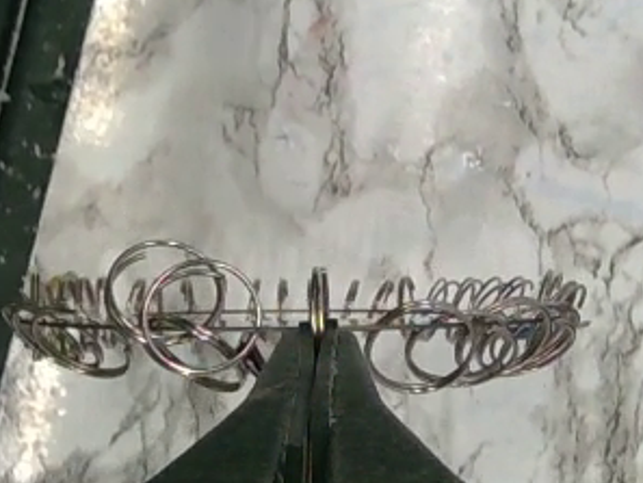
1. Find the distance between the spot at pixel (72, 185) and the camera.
Around 13.6 in
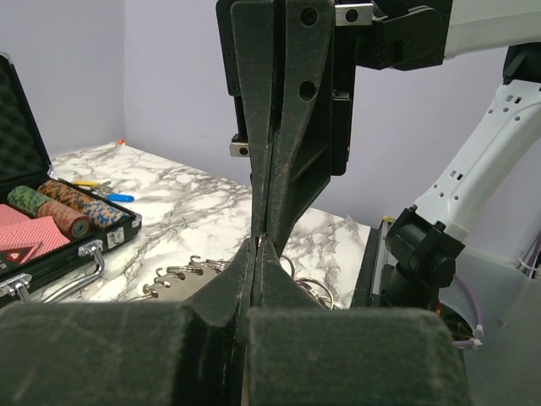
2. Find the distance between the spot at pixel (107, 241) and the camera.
Around 18.3 in
